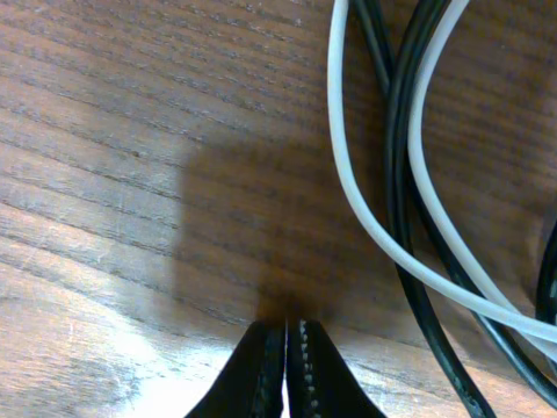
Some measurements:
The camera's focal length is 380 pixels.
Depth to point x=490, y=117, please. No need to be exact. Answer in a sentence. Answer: In this image, the depth of point x=490, y=117 is roughly 82mm.
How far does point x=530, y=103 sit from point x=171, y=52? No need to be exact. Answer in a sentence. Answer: Point x=171, y=52 and point x=530, y=103 sit about 79mm from each other.
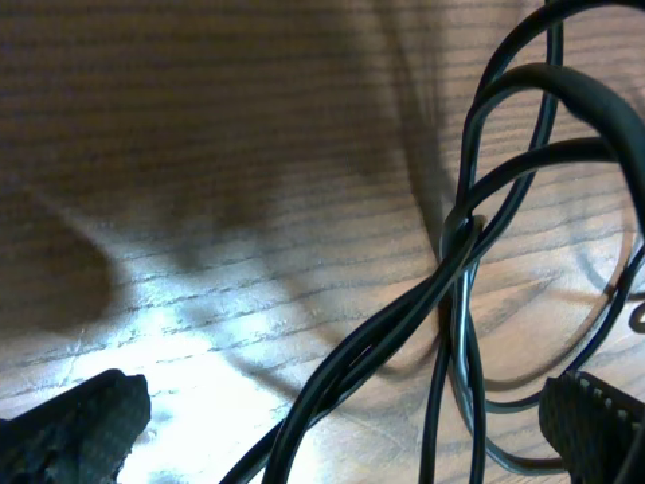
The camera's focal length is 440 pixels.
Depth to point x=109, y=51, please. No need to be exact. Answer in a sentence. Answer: In this image, the depth of point x=109, y=51 is roughly 99mm.
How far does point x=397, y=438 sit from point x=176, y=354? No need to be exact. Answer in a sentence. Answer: Point x=176, y=354 and point x=397, y=438 sit about 92mm from each other.
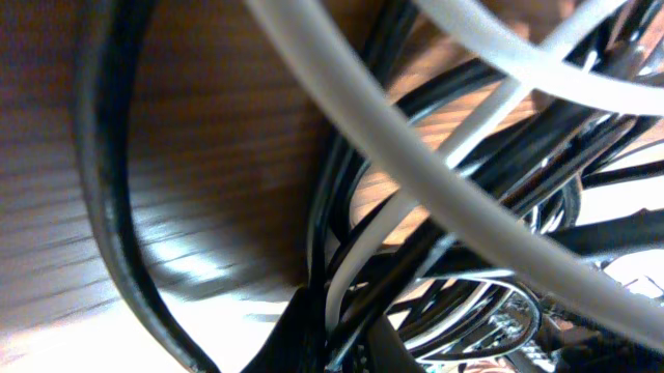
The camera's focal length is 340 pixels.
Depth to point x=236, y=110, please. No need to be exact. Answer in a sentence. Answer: In this image, the depth of point x=236, y=110 is roughly 64mm.
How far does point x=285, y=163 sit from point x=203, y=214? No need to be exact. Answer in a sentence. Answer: Point x=203, y=214 and point x=285, y=163 sit about 21mm from each other.
